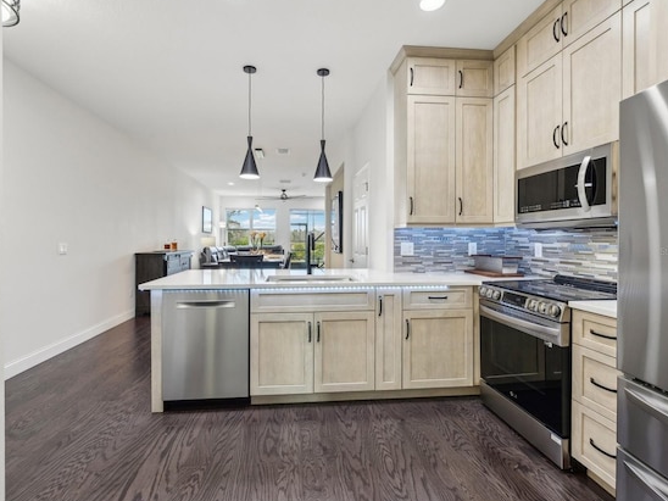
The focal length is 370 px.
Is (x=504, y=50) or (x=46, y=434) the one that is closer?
(x=46, y=434)

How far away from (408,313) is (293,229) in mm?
10422

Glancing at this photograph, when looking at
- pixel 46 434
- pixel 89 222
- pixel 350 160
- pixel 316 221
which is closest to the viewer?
pixel 46 434

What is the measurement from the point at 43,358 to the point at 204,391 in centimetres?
207

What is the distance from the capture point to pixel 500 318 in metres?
2.44

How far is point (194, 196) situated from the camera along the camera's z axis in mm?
8990

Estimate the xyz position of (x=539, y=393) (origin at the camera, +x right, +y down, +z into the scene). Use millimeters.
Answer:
(1113, 778, 2096)

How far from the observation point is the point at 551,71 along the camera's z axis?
2.45 m

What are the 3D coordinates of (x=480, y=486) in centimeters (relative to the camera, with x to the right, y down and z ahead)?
(69, 112, 180)

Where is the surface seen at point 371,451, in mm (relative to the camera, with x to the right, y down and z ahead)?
(201, 1112, 2070)

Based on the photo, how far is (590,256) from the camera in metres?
2.49

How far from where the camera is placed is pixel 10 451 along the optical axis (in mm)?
1947

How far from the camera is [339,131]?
5070mm

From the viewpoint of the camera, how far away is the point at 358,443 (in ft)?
7.07

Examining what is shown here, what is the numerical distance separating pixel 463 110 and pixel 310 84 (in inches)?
57.0

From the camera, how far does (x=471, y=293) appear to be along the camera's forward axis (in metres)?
2.75

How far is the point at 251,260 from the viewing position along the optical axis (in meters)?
7.20

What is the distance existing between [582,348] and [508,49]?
87.3 inches

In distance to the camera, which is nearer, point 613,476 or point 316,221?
point 613,476

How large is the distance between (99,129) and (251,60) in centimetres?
254

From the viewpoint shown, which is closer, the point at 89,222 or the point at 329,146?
the point at 89,222

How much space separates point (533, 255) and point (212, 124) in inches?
155

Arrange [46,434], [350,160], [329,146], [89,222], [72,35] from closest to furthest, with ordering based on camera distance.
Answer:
[46,434], [72,35], [89,222], [350,160], [329,146]
